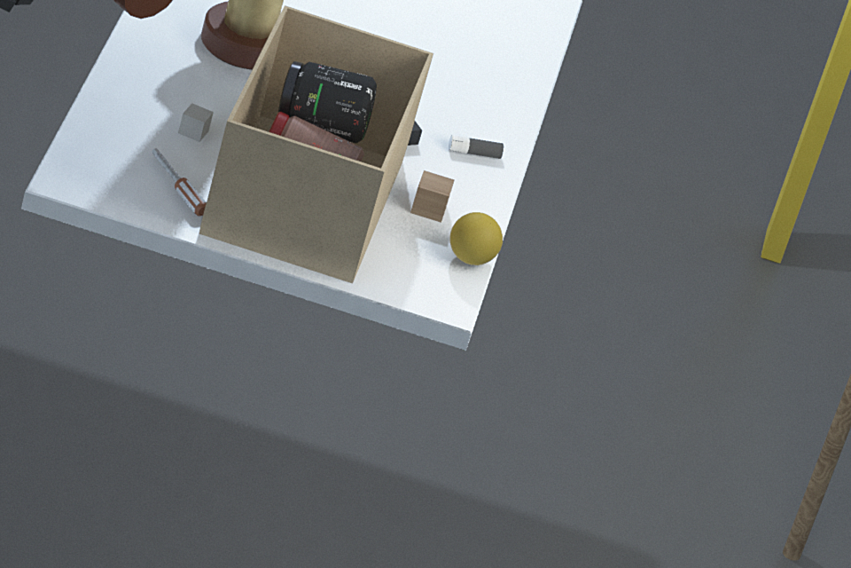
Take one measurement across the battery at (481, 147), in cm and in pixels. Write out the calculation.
Physical span ≈ 7.3 cm
Edges: (448, 142), (503, 151)
Apparent span = √((503 − 448)² + (151 − 142)²) = 56 px
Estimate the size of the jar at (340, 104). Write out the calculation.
Physical span ≈ 11.4 cm
Edges: (283, 90), (372, 112)
Apparent span = √((372 − 283)² + (112 − 90)²) = 92 px
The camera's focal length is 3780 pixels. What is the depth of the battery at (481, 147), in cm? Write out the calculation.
Distance = focal length × physical span ÷ apparent span = 3780 × 7.3 ÷ 56 = 492.8 cm
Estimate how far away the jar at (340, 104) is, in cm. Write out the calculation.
Distance = focal length × physical span ÷ apparent span = 3780 × 11.4 ÷ 92 = 468.4 cm
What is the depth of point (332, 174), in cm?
457.4
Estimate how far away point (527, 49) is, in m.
5.20
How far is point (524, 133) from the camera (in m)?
5.03
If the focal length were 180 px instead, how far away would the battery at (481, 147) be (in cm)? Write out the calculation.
Distance = focal length × physical span ÷ apparent span = 180 × 7.3 ÷ 56 = 23.5 cm
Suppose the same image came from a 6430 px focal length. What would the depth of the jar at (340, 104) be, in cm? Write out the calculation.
Distance = focal length × physical span ÷ apparent span = 6430 × 11.4 ÷ 92 = 796.8 cm
